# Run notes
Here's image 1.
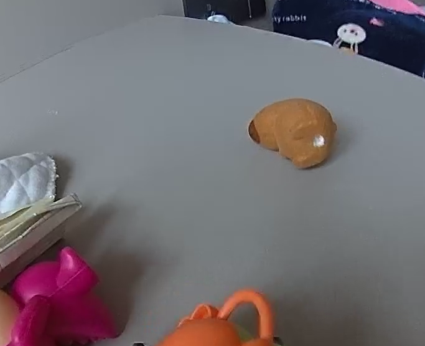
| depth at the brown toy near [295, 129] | 19.0cm |
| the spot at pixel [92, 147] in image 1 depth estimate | 23.9cm |
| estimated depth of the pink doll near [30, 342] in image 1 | 9.7cm |
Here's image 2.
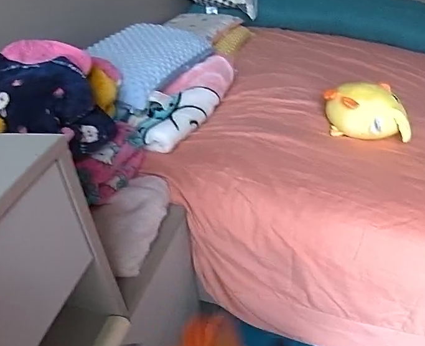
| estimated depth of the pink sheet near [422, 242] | 63.7cm |
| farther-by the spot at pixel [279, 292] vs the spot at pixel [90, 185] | 10.8cm |
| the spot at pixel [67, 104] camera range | 60.9cm |
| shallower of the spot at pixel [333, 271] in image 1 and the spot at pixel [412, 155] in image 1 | the spot at pixel [333, 271] in image 1 |
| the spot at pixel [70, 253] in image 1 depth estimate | 12.2cm |
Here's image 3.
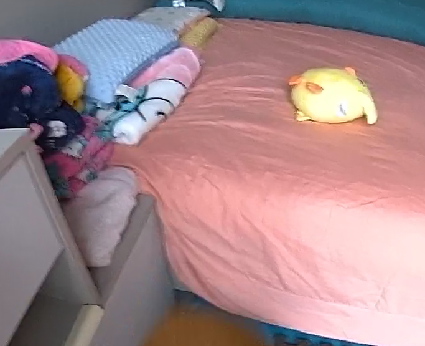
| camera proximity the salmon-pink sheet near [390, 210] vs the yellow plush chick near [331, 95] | the salmon-pink sheet |
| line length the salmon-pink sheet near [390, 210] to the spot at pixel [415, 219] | 5.4cm |
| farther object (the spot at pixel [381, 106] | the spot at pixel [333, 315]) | the spot at pixel [381, 106] |
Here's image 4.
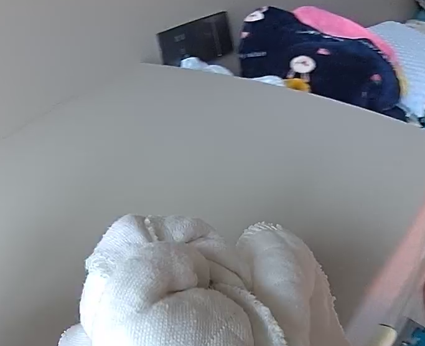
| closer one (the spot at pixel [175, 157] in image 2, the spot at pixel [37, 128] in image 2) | the spot at pixel [37, 128] in image 2 |
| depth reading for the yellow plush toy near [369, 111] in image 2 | 83.3cm |
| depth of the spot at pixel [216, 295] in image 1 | 14.3cm |
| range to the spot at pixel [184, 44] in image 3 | 121.4cm |
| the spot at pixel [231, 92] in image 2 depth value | 109.6cm |
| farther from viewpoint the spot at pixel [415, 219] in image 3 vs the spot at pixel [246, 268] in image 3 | the spot at pixel [246, 268] in image 3 |
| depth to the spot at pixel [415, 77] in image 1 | 29.3cm |
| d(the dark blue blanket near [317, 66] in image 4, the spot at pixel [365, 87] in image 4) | 8.7cm |
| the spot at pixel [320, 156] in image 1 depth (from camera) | 19.2cm |
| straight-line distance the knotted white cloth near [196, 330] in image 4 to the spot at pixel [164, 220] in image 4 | 3.9cm |
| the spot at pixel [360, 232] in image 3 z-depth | 69.7cm |
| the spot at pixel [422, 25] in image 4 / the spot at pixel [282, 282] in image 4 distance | 165.7cm |
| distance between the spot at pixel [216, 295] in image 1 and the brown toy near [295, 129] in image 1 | 9.3cm |
